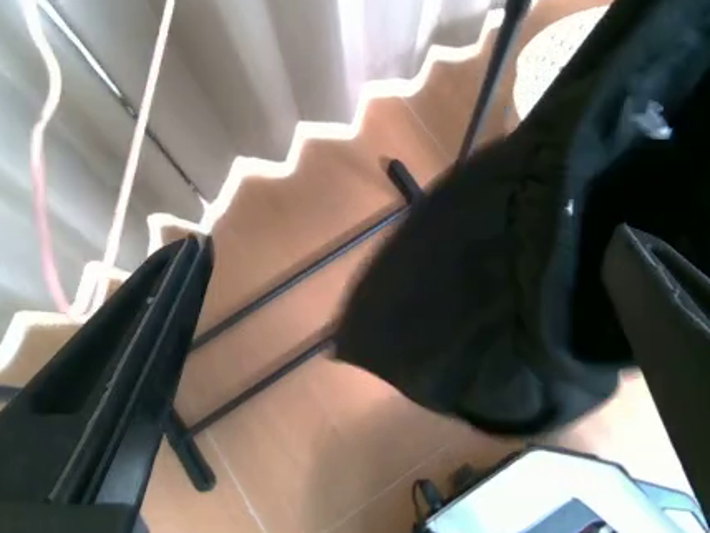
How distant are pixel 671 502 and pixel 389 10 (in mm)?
1096

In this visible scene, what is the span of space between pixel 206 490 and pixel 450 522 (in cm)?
55.4

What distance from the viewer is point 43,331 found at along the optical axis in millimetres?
1307

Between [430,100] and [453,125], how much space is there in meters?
0.096

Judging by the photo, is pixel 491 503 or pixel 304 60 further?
pixel 304 60

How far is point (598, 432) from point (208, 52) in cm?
110.8

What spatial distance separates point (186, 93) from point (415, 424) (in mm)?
831

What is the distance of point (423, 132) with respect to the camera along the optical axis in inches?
55.81

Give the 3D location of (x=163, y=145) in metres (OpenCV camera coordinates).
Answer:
(-0.363, -0.232, 1.050)

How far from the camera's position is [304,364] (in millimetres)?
1259

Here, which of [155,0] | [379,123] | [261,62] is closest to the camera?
[155,0]

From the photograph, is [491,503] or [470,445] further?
[470,445]

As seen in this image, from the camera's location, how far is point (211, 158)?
1.233m

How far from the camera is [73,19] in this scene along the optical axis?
741 mm

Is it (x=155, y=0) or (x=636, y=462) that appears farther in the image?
(x=636, y=462)

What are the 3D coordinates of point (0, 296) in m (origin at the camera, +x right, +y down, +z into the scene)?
(-0.763, 0.065, 1.189)

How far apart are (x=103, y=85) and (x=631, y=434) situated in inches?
48.39

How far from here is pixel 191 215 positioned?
50.76 inches

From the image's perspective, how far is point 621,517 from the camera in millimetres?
879

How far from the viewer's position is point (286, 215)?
1365mm

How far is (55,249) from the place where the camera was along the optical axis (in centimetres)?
116.6

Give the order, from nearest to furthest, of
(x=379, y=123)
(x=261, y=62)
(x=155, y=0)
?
1. (x=155, y=0)
2. (x=261, y=62)
3. (x=379, y=123)

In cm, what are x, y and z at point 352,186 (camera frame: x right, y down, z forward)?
(-0.3, -20.2, 138.1)
